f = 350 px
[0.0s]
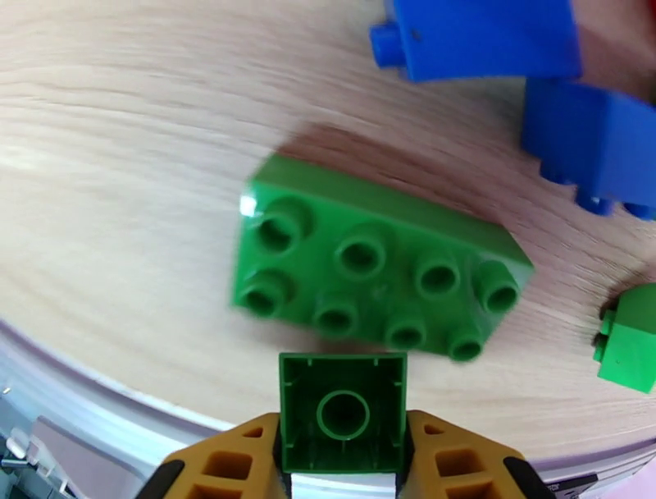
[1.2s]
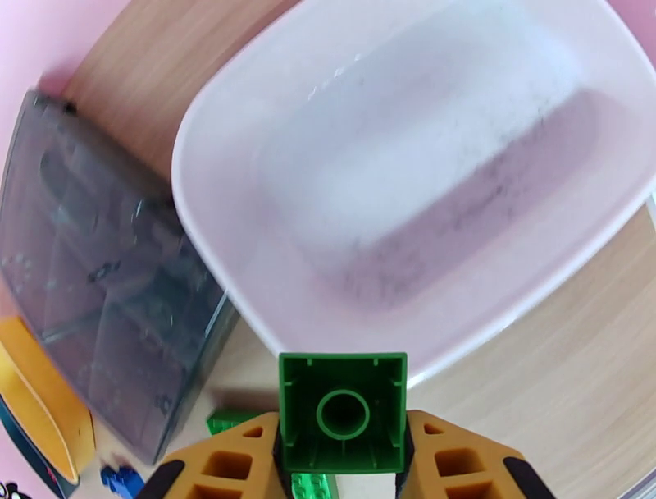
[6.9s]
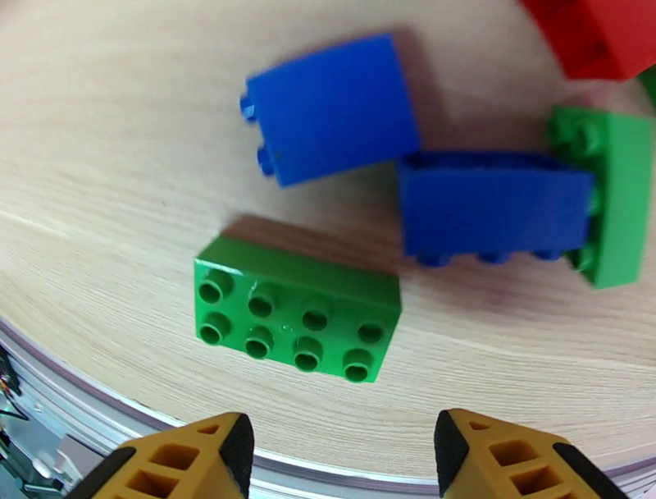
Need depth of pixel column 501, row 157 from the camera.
approximately 8.4 centimeters
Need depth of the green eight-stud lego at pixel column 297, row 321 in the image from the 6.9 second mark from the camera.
approximately 10.0 centimeters
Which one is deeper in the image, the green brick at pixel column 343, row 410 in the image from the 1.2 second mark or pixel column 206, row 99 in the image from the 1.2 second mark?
pixel column 206, row 99 in the image from the 1.2 second mark
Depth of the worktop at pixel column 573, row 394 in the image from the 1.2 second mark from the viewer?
approximately 18.8 centimeters
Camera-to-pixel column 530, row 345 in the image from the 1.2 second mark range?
approximately 19.0 centimeters
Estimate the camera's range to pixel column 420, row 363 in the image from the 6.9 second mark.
approximately 12.8 centimeters
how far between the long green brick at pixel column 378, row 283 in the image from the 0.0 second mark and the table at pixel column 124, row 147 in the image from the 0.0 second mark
approximately 7.3 centimeters
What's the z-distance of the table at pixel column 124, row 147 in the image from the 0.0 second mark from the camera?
approximately 7.4 centimeters
